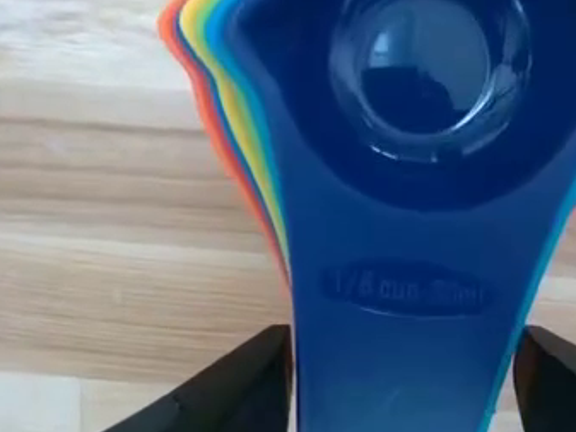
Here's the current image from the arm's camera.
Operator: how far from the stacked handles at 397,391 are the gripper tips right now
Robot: about 1.6 centimeters
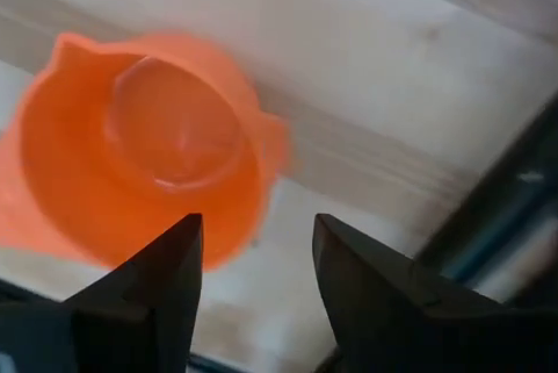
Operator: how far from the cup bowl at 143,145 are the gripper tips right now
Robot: about 7.4 centimeters
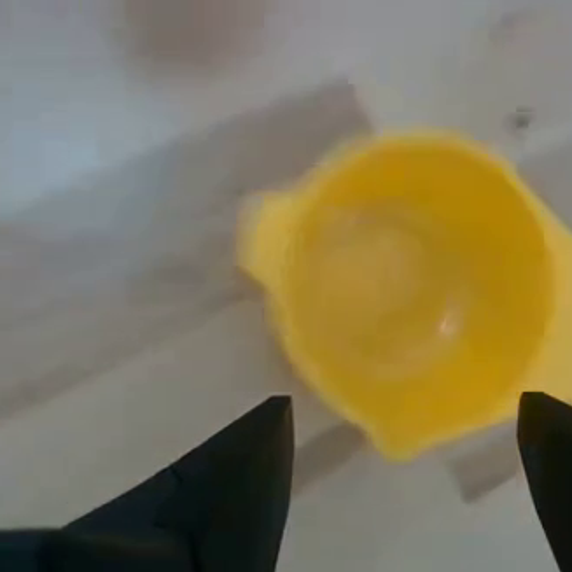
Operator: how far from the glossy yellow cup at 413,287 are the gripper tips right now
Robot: about 6.2 centimeters
